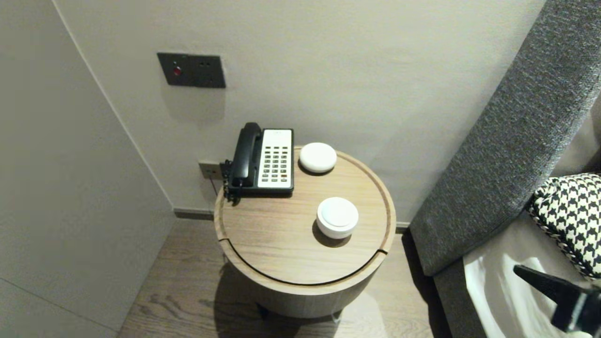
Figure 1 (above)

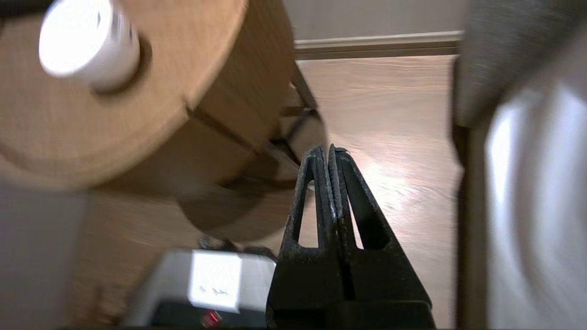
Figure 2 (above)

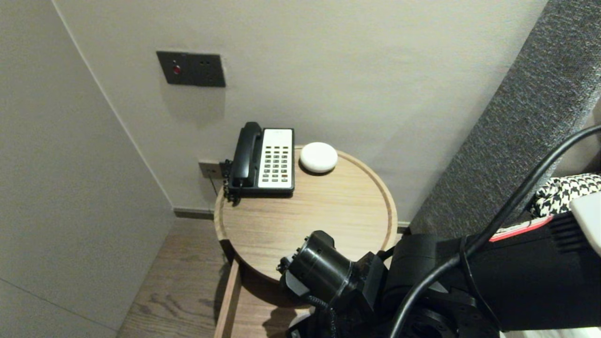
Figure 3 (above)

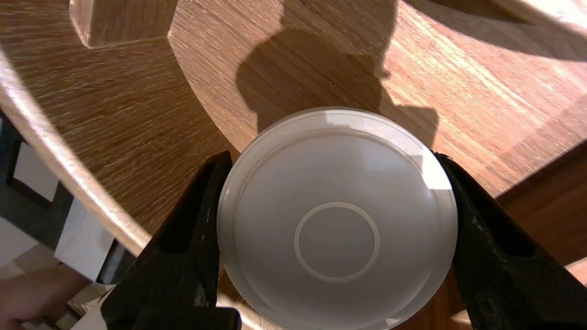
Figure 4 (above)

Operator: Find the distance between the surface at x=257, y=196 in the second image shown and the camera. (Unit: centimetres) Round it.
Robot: 85 cm
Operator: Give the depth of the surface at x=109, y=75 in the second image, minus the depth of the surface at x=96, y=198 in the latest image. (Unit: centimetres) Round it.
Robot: 13 cm
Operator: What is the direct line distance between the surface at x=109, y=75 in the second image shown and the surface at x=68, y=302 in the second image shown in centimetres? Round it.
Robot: 102 cm
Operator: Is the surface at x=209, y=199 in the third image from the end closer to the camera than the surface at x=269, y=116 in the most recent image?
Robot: No
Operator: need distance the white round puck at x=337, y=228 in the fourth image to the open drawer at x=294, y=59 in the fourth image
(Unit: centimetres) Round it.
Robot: 14 cm
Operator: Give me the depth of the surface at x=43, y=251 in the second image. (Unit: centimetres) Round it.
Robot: 89 cm
